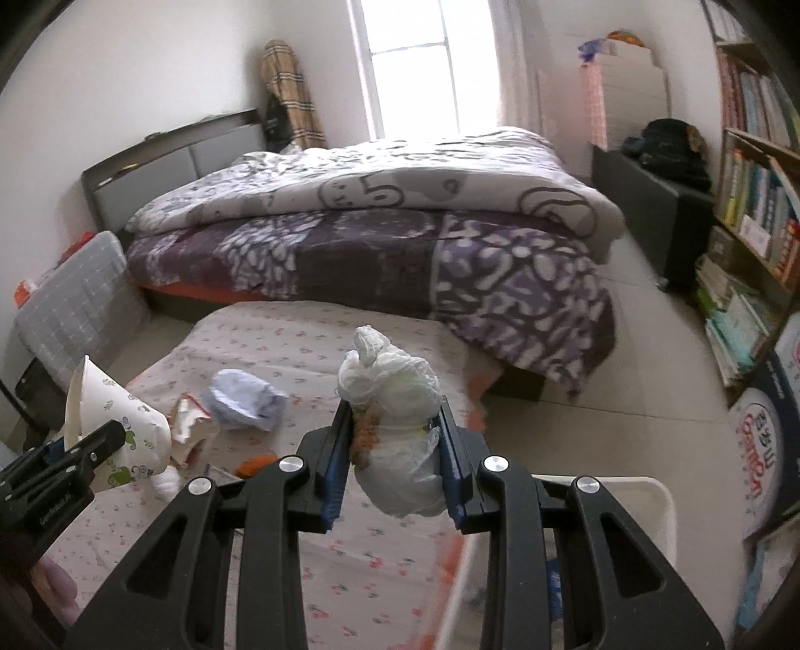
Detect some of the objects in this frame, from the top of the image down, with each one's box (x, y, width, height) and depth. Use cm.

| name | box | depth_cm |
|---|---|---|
| black backpack | [264, 90, 30, 62] | 190.6 |
| bed | [84, 113, 539, 284] | 45.3 |
| torn paper cup | [169, 393, 50, 74] | 31.6 |

